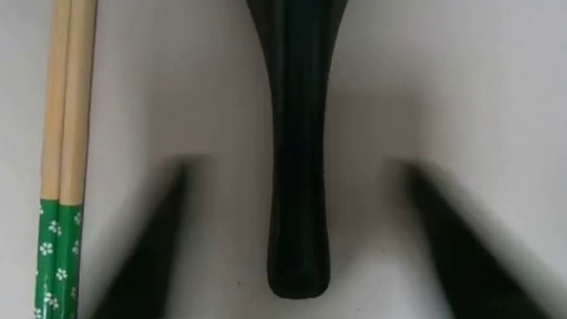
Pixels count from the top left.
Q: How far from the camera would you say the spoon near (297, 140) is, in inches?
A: Approx. 5.5 in.
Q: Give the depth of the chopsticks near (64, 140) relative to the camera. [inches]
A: Approx. 5.8 in.
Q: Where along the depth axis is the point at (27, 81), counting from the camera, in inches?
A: Approx. 5.9 in.
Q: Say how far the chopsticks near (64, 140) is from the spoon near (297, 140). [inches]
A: Approx. 3.3 in.
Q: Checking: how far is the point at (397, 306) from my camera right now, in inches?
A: Approx. 6.4 in.
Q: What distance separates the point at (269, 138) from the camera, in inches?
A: Approx. 6.1 in.
